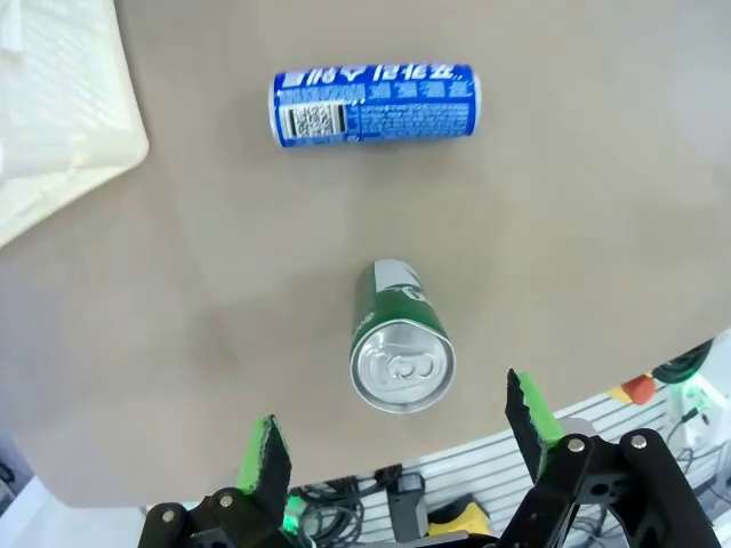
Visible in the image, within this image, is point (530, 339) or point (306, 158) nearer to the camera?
point (306, 158)

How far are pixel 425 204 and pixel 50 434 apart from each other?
0.484 meters

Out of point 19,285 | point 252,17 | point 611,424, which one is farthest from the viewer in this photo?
point 611,424

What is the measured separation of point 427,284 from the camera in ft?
1.064

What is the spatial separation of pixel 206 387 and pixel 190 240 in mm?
133

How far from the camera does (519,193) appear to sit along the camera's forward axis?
0.304 m

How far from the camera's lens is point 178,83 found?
266 mm

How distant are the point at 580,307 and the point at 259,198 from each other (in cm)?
28.6

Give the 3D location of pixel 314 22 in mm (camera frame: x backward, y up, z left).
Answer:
(-258, 203, 44)

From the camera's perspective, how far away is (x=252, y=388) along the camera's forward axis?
13.63 inches

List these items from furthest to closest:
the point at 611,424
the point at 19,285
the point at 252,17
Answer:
the point at 611,424, the point at 19,285, the point at 252,17

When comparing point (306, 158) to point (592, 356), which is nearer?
point (306, 158)

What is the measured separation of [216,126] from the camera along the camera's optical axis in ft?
0.916

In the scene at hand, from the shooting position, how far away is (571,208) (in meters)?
0.309

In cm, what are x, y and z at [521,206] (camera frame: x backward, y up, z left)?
(-30.8, 7.0, -11.7)

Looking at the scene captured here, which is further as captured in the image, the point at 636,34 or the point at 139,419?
the point at 139,419

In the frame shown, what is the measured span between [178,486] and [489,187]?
427mm

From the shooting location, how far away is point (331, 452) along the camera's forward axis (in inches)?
14.53

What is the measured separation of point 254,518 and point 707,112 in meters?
0.470

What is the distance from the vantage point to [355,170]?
0.295 meters

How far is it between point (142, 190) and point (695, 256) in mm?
514

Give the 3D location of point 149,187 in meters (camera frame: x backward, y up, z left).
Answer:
(-0.290, 0.086, 0.180)

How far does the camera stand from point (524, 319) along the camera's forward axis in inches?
13.27
